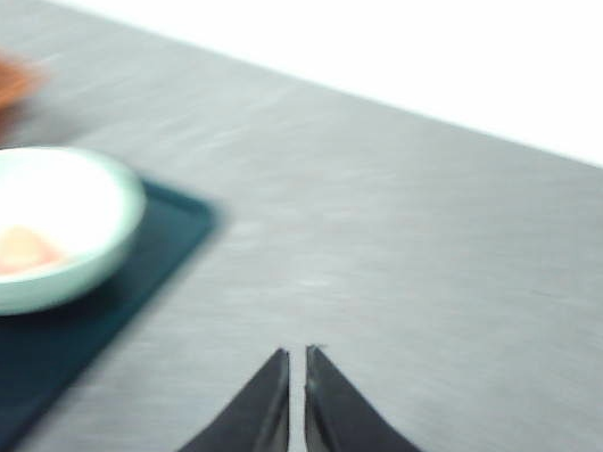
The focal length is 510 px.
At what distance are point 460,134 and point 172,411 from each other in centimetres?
47.2

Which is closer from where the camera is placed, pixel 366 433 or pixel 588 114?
pixel 366 433

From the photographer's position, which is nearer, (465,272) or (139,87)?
(465,272)

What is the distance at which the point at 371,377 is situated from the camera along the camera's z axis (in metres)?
0.33

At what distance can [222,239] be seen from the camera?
1.345ft

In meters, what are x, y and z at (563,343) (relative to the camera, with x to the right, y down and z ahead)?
(0.193, 0.086, 0.381)

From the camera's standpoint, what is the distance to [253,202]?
17.90 inches

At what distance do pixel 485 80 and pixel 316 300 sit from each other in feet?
1.34

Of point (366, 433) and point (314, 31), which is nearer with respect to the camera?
point (366, 433)

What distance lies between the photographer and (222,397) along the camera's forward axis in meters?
0.30

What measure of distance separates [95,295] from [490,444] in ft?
0.87

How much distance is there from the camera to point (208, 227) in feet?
1.35

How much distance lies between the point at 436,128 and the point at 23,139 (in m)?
0.44

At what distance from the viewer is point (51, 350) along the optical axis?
0.996 feet

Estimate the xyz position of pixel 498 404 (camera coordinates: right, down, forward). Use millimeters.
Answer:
(126, 115, 329)

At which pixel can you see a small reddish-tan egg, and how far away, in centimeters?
(19, 248), 35.0 centimeters

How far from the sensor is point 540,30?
23.08 inches

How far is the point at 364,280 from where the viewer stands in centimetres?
40.0
